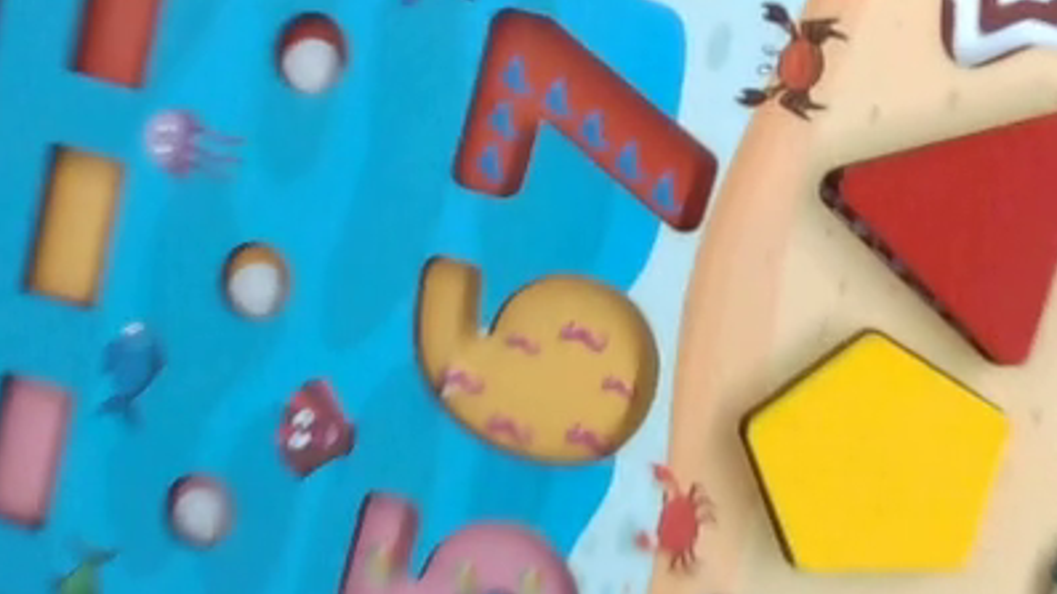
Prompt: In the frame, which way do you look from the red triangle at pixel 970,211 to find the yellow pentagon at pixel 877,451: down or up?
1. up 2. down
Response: 2. down

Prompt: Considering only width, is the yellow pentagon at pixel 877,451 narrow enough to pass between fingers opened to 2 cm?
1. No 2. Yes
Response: 1. No

